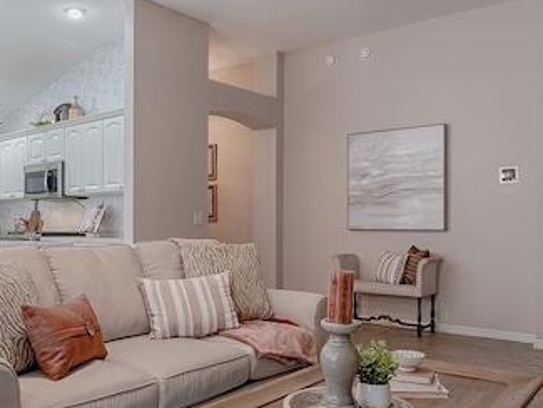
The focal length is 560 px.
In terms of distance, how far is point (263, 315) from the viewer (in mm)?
3177

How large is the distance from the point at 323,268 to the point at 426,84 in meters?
2.20

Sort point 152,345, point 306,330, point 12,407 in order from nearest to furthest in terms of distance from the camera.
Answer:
point 12,407 → point 152,345 → point 306,330

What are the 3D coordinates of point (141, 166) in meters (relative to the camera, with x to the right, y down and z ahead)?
(-1.17, -0.33, 4.90)

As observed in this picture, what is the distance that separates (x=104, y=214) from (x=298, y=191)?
7.49 feet

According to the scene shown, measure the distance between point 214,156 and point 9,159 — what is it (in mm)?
2638

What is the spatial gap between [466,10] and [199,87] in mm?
2602

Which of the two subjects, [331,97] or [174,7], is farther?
[331,97]

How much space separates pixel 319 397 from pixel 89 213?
4.65 meters

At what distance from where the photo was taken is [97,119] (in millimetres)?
5445

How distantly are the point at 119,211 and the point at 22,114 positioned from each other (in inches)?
96.7

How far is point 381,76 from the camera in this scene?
618 centimetres

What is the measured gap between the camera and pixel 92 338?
7.21ft

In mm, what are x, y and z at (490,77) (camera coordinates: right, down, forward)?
(1972, -1145, 5588)

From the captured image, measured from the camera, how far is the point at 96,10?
5125mm

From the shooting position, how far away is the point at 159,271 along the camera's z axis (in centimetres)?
301

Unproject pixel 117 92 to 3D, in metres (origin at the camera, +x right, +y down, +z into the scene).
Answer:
(-1.66, -1.19, 5.92)

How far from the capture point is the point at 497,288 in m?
5.52

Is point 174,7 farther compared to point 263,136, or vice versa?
point 263,136

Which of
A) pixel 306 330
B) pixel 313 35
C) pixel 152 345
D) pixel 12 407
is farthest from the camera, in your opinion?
pixel 313 35

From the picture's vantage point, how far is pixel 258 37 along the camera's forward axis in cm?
617

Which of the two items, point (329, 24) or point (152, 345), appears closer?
point (152, 345)

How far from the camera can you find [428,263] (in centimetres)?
554
